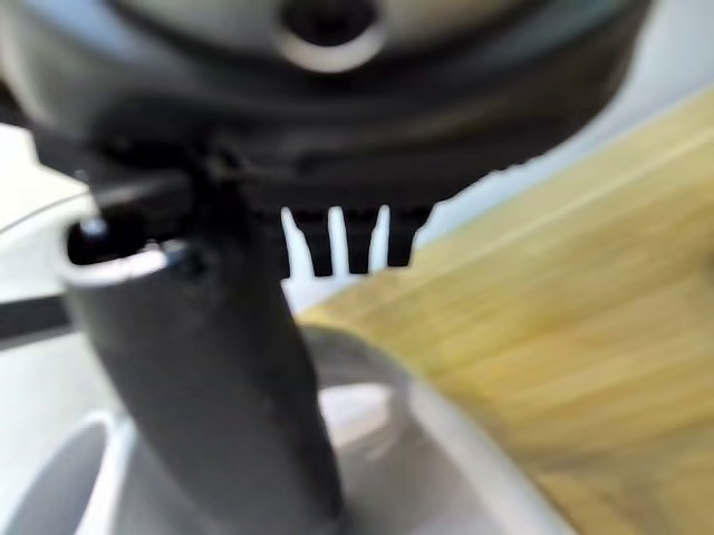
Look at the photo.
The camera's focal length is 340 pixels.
How far is the spot at pixel (224, 460) from me, looking through this camera in mm? Reply in plain English.
72 millimetres, roughly.
How far is the spot at pixel (620, 192) from me, looking through this camera in mm? Reply in plain English.
177 millimetres, roughly.
How far is the spot at pixel (201, 389) from me, looking through this camera in mm? Reply in plain English.
61 millimetres, roughly.
How far is the spot at pixel (260, 269) from me, looking through this camera in mm? Reply in plain English.
65 millimetres, roughly.
How far is the spot at pixel (693, 441) from me, looking through this camera in mm? Reply in plain English.
114 millimetres, roughly.
